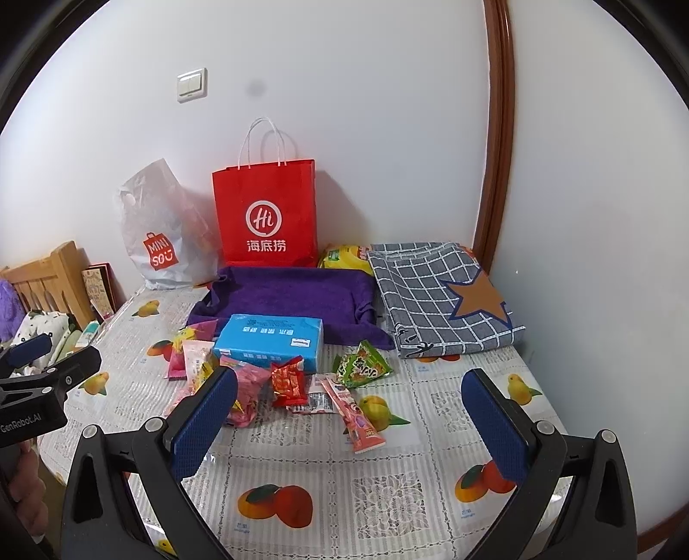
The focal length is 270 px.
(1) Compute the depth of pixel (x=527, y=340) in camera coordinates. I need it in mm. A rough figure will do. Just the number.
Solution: 530
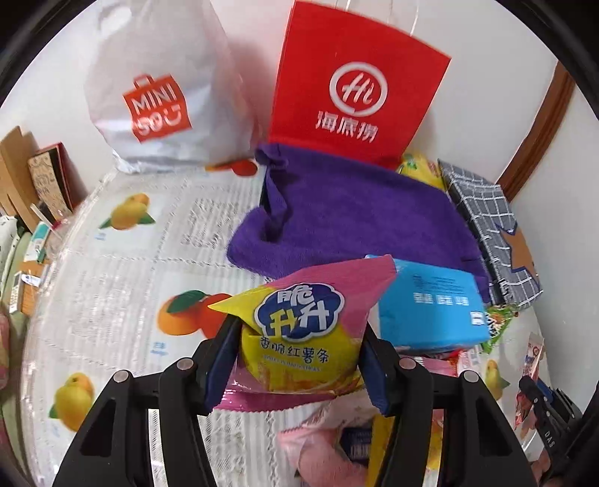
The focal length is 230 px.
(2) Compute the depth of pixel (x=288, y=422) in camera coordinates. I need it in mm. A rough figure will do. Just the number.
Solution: 155
